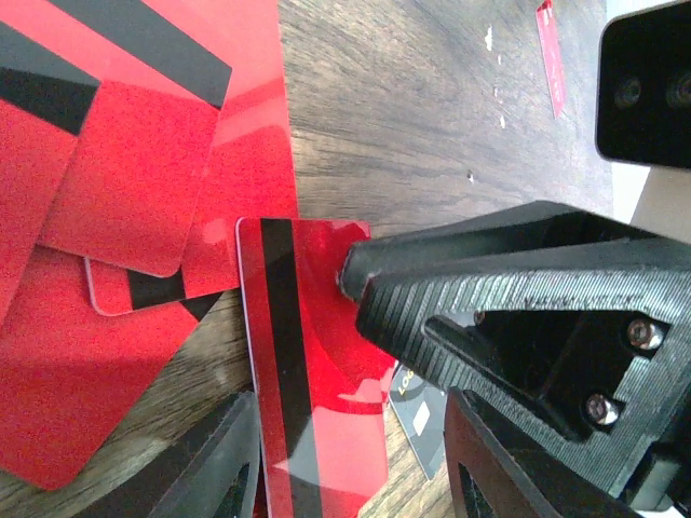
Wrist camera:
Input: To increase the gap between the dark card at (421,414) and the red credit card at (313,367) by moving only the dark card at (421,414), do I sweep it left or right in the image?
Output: right
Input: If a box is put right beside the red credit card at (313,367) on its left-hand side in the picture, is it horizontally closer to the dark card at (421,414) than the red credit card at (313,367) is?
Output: no
